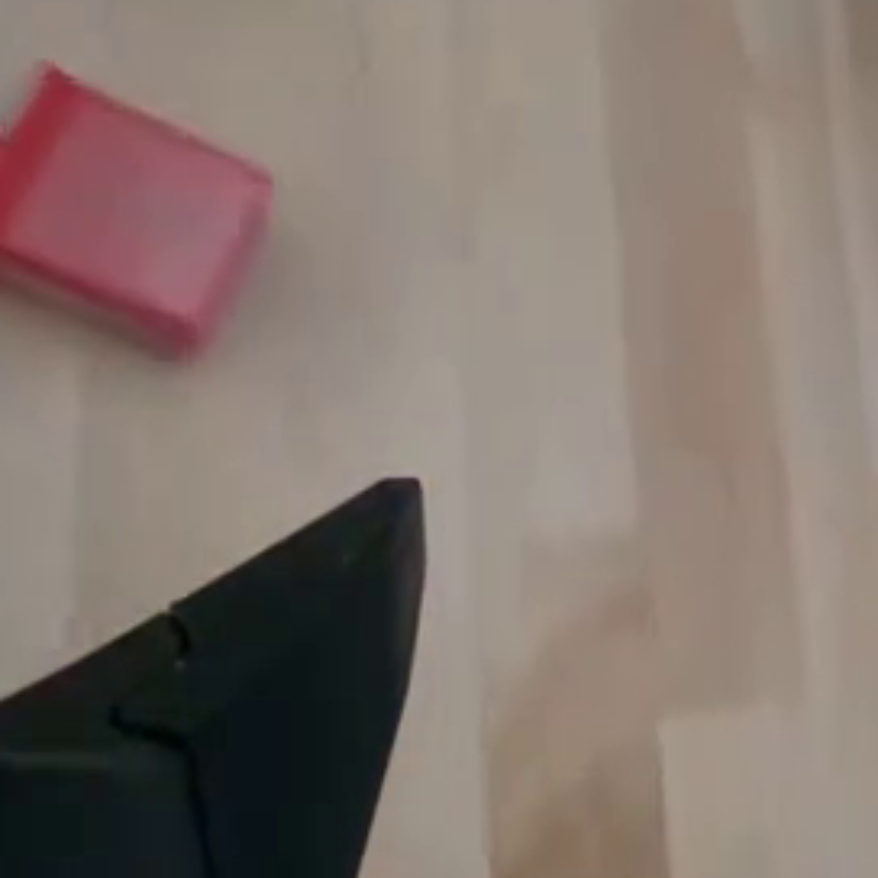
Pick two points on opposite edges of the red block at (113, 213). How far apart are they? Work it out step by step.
True span ≈ 4.5 cm
Opposite edges: (70, 303), (158, 120)
Span in pixels = √((158 − 70)² + (303 − 120)²) = 203 px
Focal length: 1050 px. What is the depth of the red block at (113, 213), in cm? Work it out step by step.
Depth = focal length × true span ÷ span in pixels = 1050 × 4.5 ÷ 203 = 23.3 cm
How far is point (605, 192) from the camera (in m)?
0.308
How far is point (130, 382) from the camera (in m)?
0.245
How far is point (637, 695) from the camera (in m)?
0.276
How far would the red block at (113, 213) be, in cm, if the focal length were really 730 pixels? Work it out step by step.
Depth = focal length × true span ÷ span in pixels = 730 × 4.5 ÷ 203 = 16.2 cm
